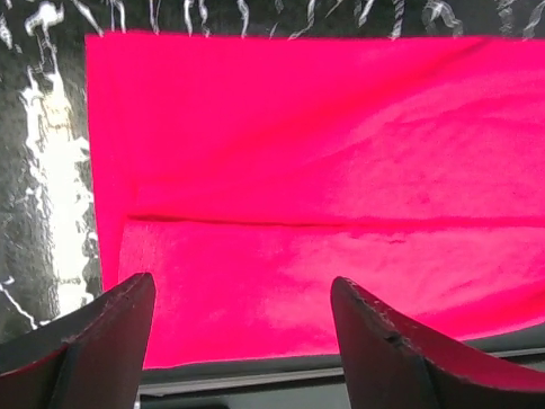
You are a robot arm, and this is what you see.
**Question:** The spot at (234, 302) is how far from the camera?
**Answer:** 32 centimetres

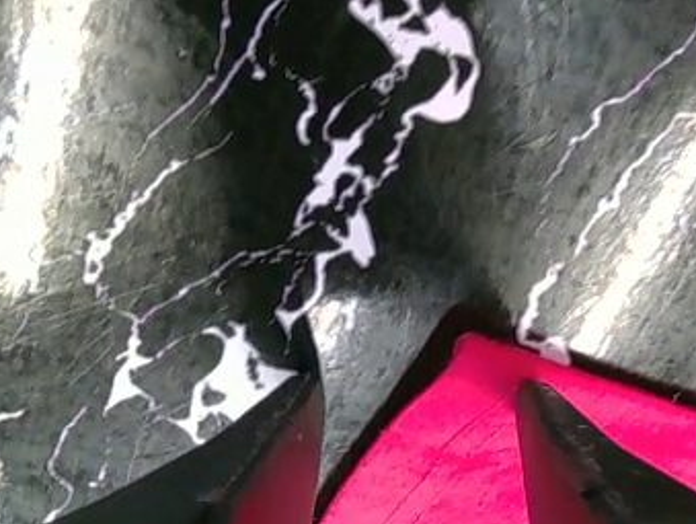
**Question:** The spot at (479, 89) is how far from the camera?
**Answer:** 13 centimetres

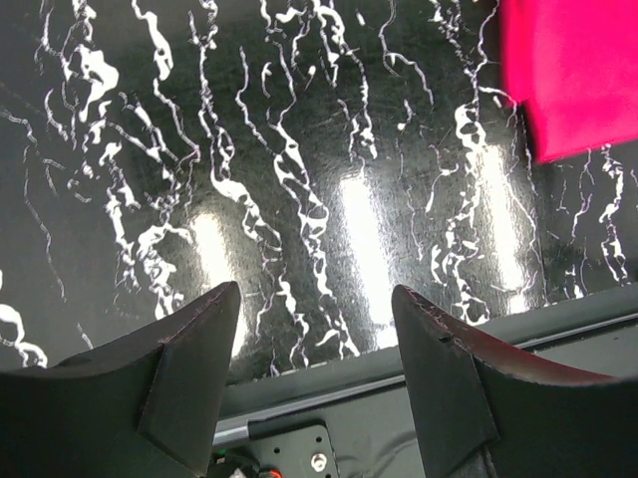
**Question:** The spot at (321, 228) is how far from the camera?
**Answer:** 35 centimetres

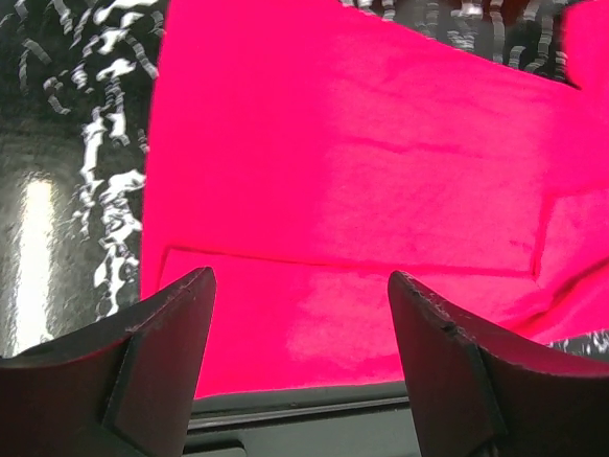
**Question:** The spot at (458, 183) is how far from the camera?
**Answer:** 41 centimetres

